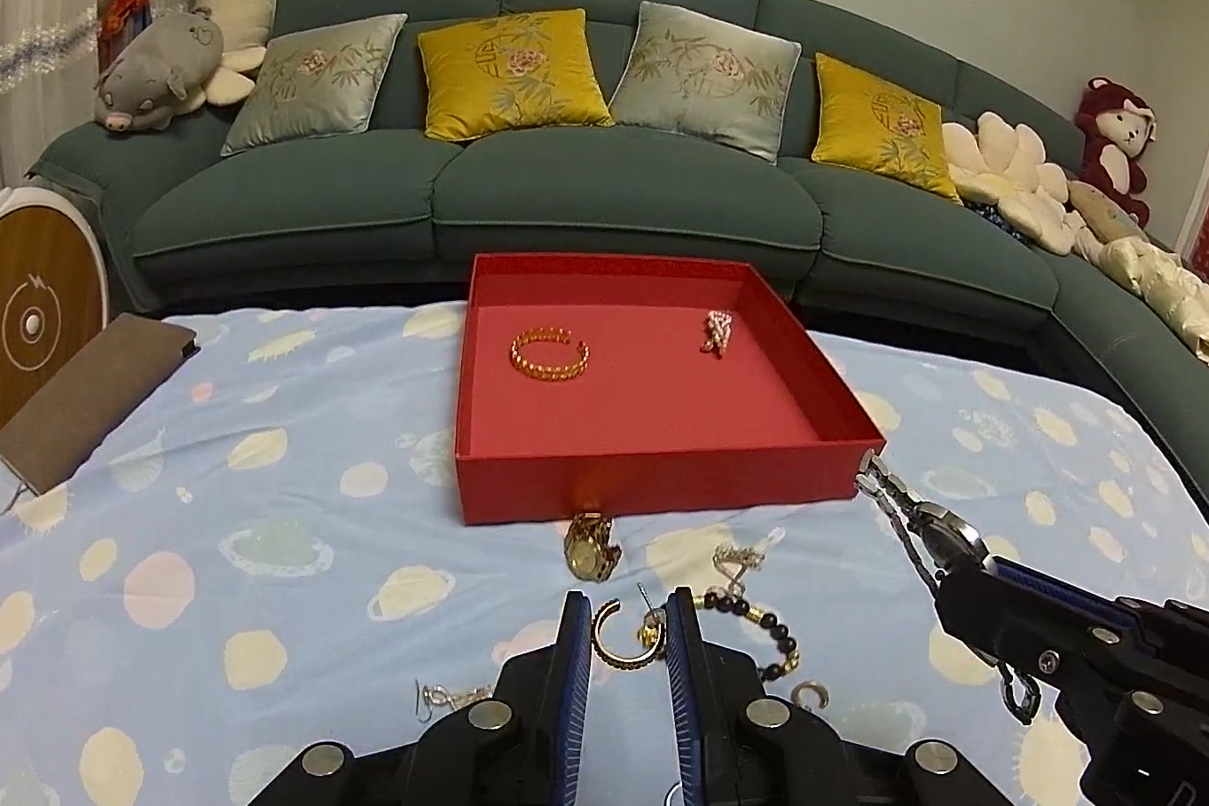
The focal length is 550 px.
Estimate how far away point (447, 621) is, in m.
0.240
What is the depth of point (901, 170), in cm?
109.9
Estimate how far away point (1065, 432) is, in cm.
44.7
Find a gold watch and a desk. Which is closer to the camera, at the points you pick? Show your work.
Gold watch: at (592, 549), depth ≈ 27.2 cm
Desk: at (187, 571), depth ≈ 22.5 cm
Comparison: 22.5 < 27.2
Answer: desk
